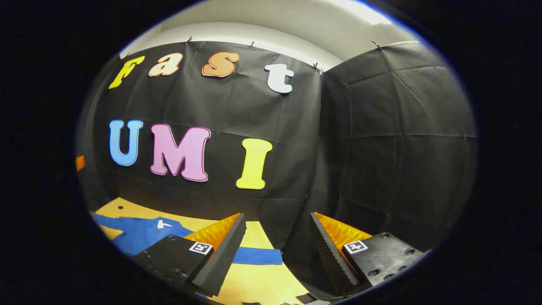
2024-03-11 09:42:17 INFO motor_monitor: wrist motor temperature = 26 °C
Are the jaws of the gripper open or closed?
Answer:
They are open.
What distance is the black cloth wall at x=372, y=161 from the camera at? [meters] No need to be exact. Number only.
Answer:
0.50
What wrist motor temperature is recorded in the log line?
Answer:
The log line records a wrist motor temperature of 26 °C.
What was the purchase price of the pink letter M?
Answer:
The photo cannot show this.
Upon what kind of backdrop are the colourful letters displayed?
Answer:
They are displayed on a black fabric backdrop.
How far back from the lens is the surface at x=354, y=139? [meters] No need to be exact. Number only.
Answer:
0.60
